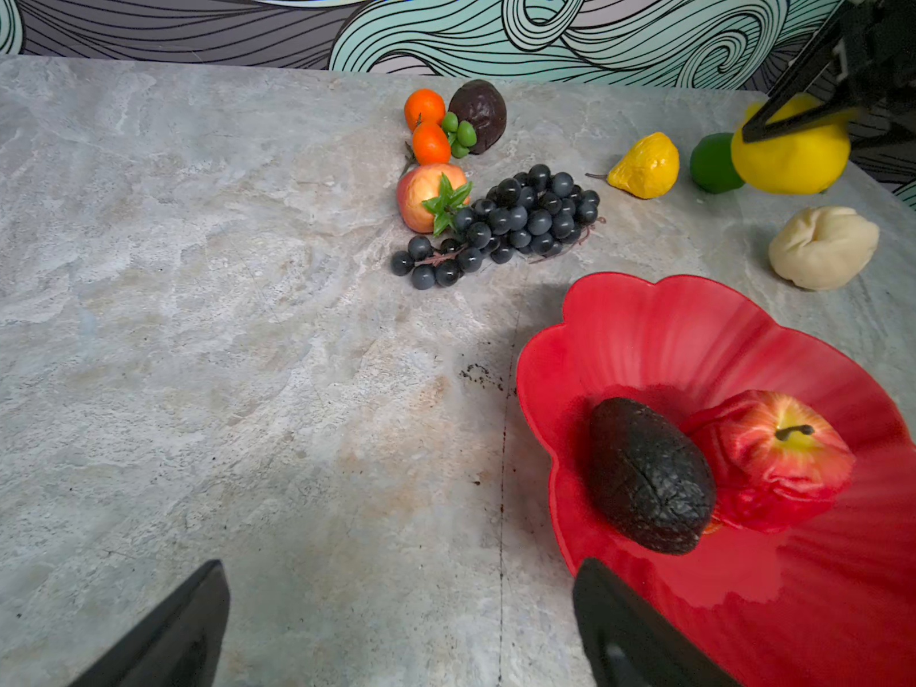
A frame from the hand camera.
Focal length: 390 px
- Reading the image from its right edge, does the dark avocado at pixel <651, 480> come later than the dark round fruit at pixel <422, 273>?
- No
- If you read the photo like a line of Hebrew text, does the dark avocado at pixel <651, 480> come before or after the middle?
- Before
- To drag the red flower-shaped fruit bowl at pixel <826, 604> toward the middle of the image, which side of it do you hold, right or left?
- Left
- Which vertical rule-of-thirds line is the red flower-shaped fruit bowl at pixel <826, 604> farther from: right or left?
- Left
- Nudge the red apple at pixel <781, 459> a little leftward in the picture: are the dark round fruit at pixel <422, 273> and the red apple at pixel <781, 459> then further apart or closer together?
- Closer together
